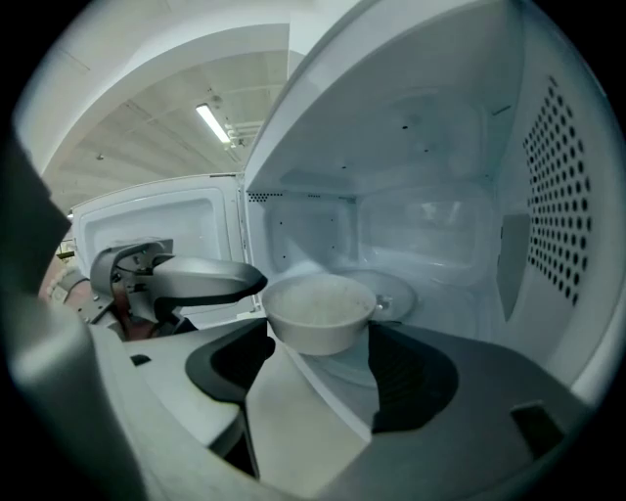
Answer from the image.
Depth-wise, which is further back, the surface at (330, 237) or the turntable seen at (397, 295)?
surface at (330, 237)
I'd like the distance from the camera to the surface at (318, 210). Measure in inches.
11.7
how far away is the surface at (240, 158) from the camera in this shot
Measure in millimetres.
3126
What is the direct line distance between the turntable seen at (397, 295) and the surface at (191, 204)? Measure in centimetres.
33.4
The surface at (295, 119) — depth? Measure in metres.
0.066
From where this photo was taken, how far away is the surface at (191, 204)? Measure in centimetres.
17.8
